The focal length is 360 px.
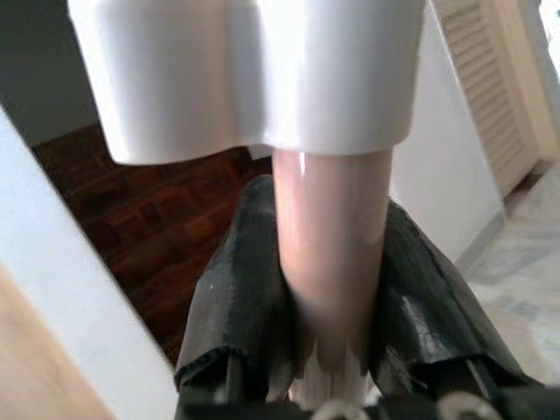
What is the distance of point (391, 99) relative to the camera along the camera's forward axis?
6.5 cm

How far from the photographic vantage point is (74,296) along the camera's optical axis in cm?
72.1

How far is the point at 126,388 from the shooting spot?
0.755m

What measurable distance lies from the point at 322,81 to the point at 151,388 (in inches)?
34.70

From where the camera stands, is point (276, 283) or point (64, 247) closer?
point (276, 283)

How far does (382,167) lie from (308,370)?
0.132ft

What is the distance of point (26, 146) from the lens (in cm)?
69.1

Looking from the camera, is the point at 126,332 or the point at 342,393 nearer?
the point at 342,393

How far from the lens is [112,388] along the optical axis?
2.439ft

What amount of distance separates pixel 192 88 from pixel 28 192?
78.2 cm

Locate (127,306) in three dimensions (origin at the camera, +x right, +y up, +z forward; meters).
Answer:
(-0.337, -0.221, 0.770)

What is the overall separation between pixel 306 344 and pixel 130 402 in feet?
2.840

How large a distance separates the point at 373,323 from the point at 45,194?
31.72 inches

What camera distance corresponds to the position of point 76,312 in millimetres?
720

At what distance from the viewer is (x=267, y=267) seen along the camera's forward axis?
0.059 m

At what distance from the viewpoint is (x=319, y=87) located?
0.062 meters

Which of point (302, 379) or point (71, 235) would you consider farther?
point (71, 235)

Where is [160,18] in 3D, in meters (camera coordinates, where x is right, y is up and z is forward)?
(-0.022, 0.035, 0.065)

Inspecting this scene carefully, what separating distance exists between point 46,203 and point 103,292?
0.215 m

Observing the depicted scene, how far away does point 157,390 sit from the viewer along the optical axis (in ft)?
2.557

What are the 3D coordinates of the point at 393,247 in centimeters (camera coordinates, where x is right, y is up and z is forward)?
(2.0, -0.7, 6.3)
